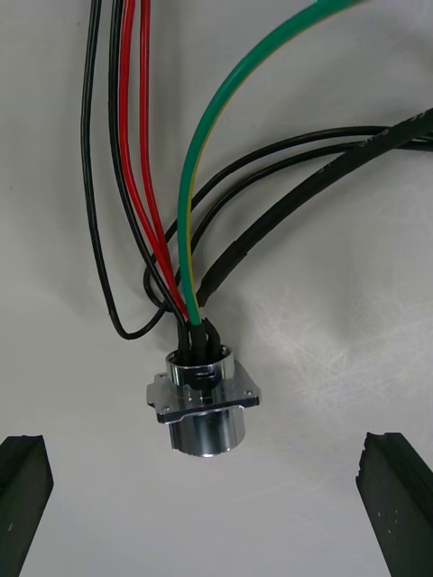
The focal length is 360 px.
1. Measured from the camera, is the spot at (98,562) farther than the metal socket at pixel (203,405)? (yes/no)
Yes
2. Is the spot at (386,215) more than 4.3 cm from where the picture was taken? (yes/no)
Yes
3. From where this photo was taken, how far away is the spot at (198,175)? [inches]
3.8 in
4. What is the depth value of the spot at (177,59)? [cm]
8.4 cm
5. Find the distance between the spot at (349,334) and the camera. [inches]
4.4 in
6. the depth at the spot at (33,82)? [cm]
9.0 cm
